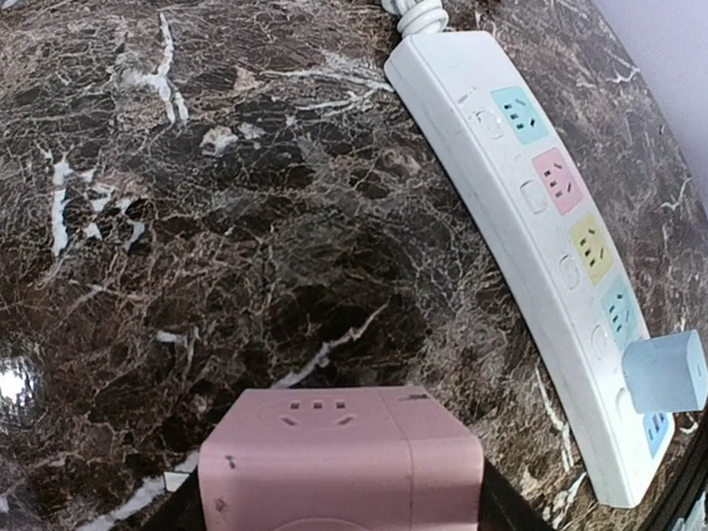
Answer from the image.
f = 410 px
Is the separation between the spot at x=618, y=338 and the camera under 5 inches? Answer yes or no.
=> no
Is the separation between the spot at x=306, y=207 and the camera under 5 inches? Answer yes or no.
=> no
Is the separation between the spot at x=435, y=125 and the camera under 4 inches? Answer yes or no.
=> no
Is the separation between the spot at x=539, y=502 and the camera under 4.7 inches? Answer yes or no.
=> yes
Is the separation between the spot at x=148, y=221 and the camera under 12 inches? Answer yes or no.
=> yes
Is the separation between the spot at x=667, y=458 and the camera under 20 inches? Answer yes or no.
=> yes
